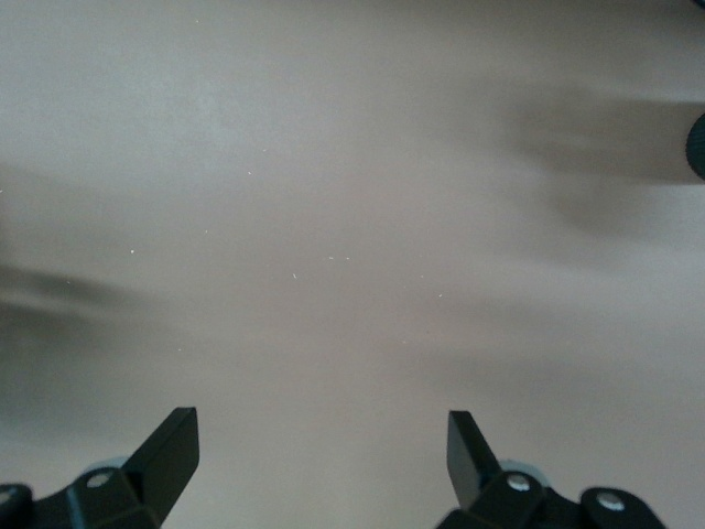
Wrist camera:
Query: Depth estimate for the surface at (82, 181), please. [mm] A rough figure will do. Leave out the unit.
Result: 554
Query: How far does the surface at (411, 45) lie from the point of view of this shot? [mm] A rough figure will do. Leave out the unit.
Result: 509
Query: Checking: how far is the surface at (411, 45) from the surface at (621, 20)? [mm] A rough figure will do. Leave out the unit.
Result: 247
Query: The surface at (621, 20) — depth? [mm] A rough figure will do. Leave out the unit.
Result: 495
